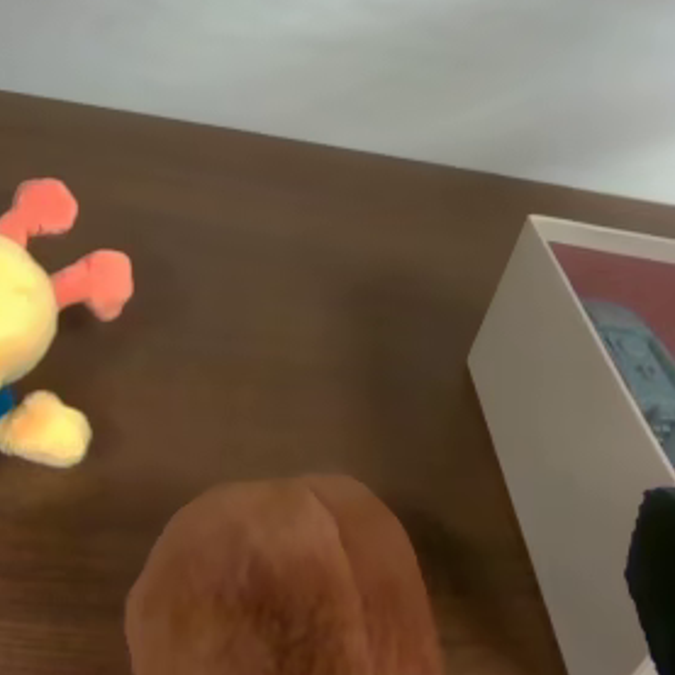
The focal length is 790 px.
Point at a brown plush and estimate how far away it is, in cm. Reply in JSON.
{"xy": [279, 598], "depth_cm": 18.9}
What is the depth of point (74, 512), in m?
0.293
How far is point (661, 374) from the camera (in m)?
0.318
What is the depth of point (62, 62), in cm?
59.7
